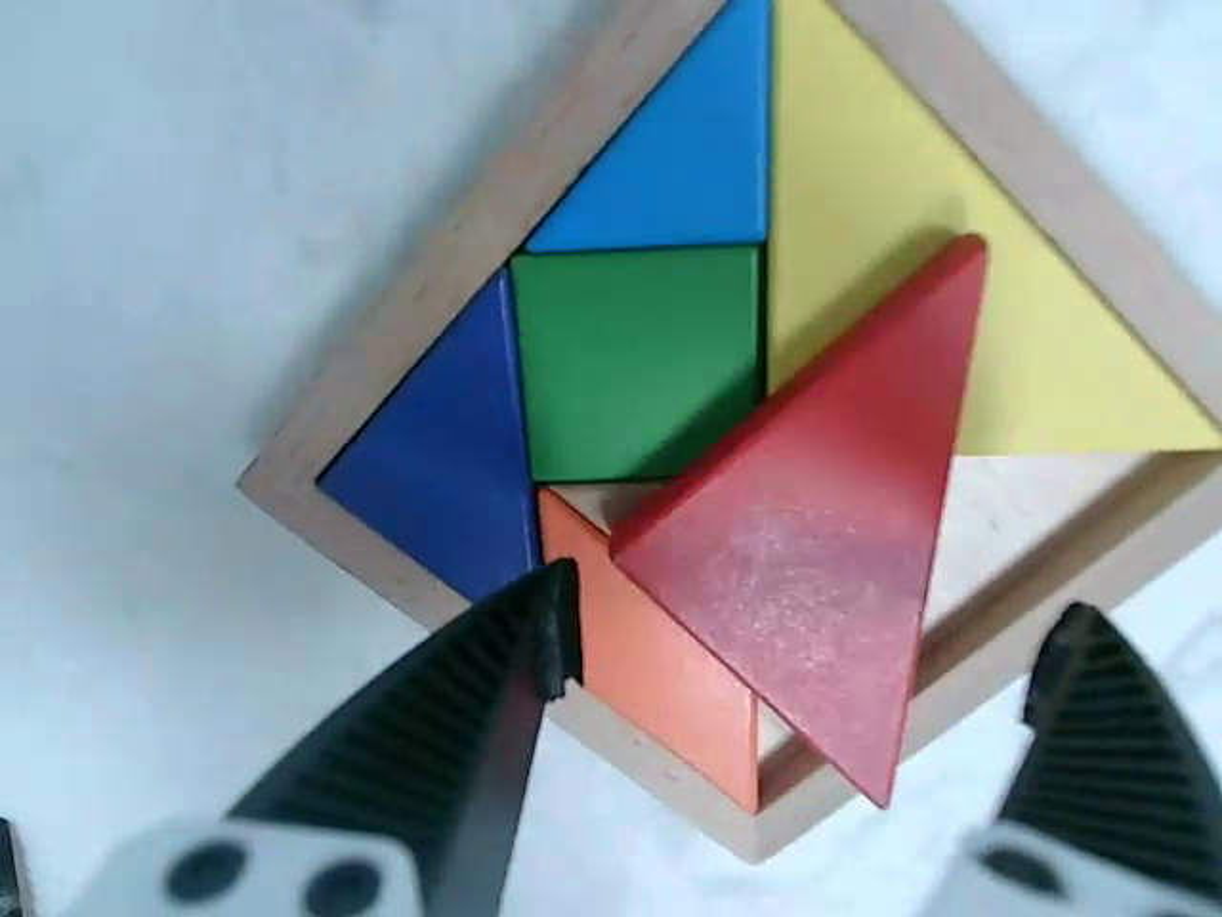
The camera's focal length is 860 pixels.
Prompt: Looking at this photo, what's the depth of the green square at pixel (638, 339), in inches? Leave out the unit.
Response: 5.0

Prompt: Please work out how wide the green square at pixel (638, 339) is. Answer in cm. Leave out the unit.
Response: 3.5

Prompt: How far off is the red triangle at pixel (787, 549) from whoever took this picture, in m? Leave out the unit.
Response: 0.128

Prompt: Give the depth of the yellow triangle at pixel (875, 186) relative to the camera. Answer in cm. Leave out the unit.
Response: 11.8

